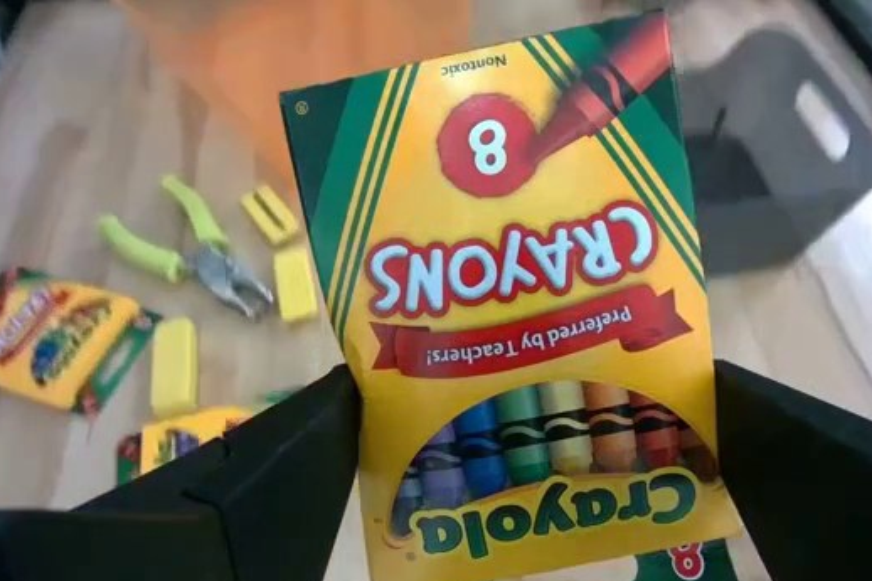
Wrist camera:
Question: If the gripper swept sideways toward the yellow eraser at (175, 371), which of its sides, right or left, would the gripper reach last, as seen from the camera?
Answer: left

Question: If a left-to-right scan line sweeps across the photo, does it pass the gripper before or after the yellow eraser?
Answer: after

